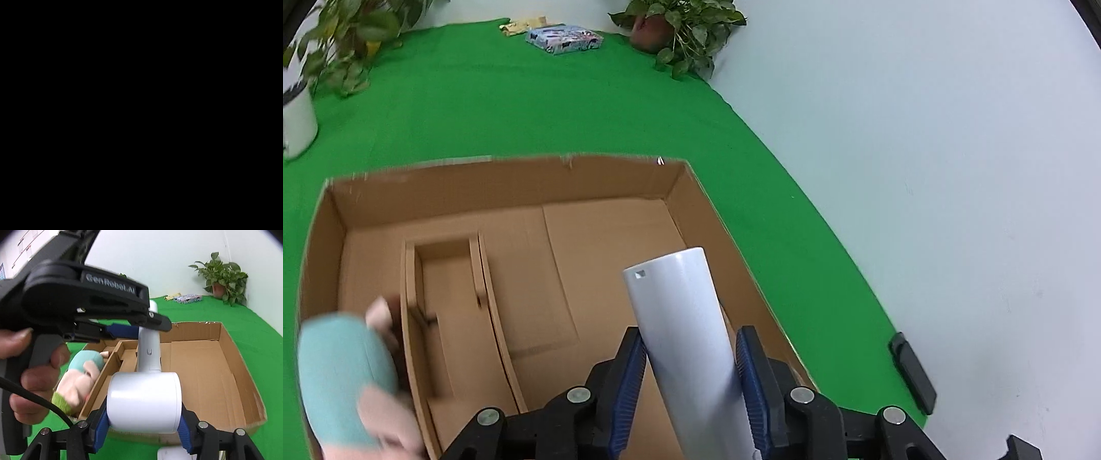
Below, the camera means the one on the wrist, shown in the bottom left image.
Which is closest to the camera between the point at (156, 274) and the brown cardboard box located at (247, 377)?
brown cardboard box located at (247, 377)
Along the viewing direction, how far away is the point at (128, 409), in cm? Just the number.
8.7
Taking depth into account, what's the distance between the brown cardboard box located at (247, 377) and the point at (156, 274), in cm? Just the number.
99.9
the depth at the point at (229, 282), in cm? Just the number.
63.6
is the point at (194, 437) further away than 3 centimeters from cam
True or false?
True
